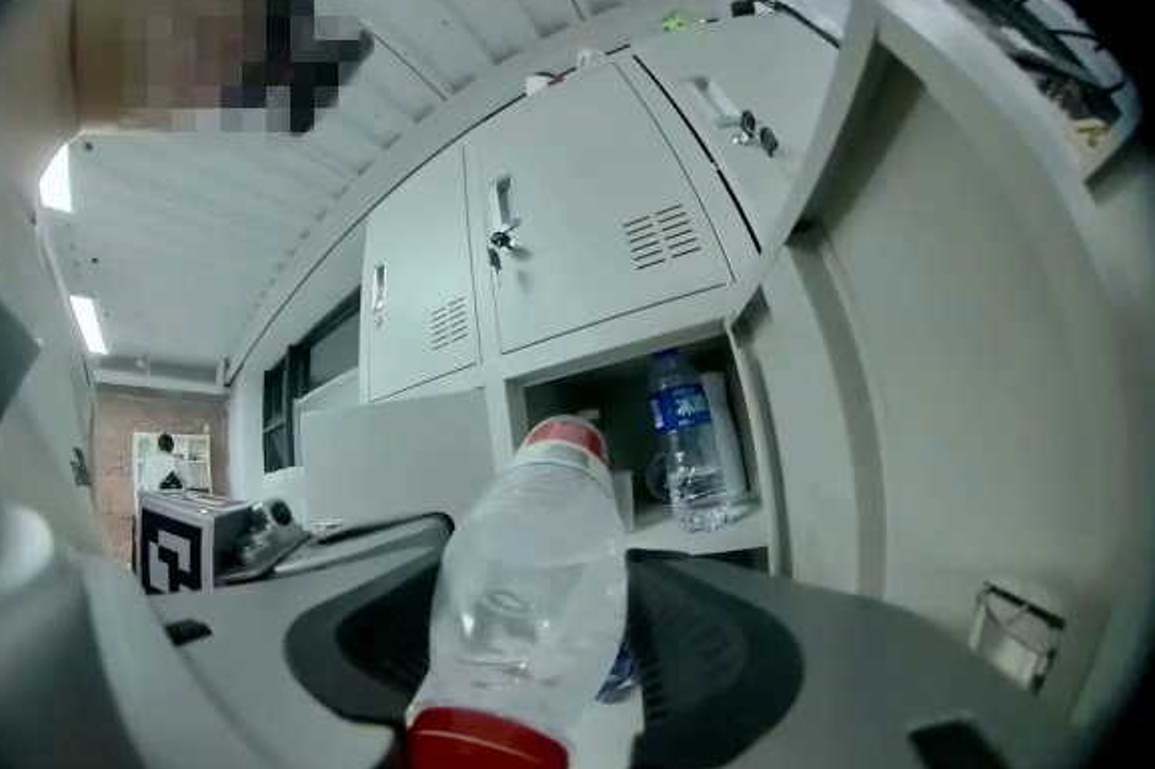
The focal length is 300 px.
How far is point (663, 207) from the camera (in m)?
0.276
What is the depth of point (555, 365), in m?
0.327
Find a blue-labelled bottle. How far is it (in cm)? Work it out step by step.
Pixel: (693, 439)
Edge pixels: (661, 447), (714, 434)
Apparent size = √((714 - 661)² + (447 - 434)²) = 55 px
True size ≈ 6.2 cm
Distance = focal length · true size / apparent size = 300 · 6.2 / 55 = 33.8 cm
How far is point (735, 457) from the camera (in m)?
0.420
